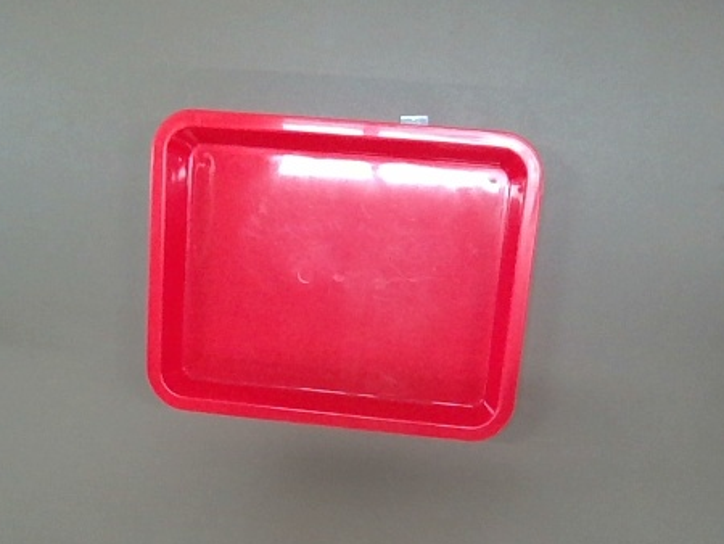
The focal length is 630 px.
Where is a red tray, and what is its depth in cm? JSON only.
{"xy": [340, 266], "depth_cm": 56.5}
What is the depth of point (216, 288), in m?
0.579
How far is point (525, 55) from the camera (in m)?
0.521
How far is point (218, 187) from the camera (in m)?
0.562
